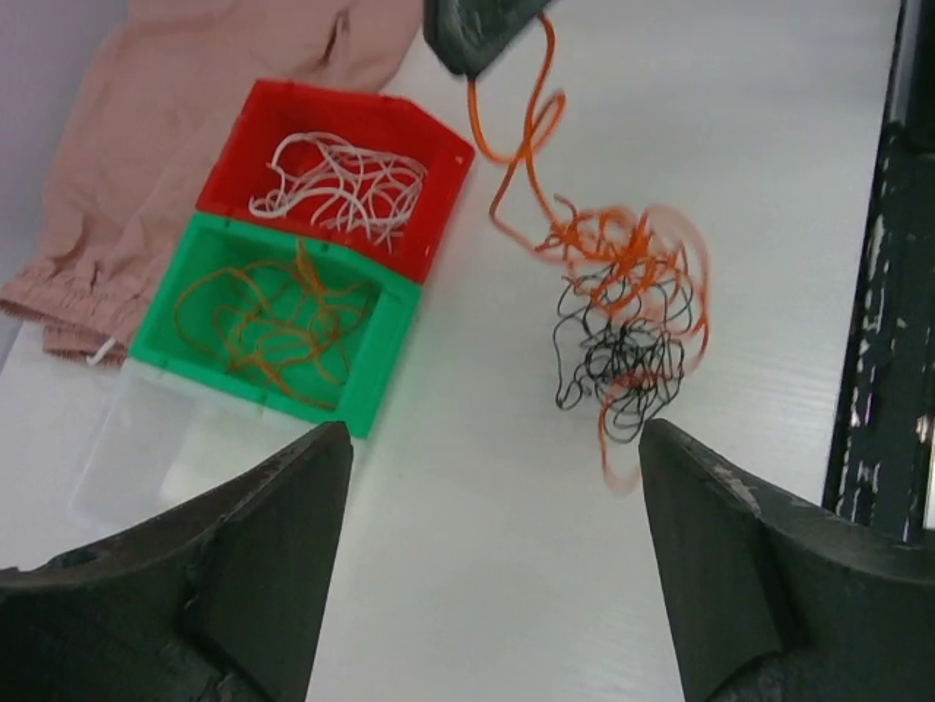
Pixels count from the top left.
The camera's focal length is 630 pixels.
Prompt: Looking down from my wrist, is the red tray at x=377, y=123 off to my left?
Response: Yes.

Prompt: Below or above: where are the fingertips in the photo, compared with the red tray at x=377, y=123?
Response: Below.

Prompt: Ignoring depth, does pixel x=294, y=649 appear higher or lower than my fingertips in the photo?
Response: Lower.

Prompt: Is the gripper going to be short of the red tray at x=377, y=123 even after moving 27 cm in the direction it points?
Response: Yes.

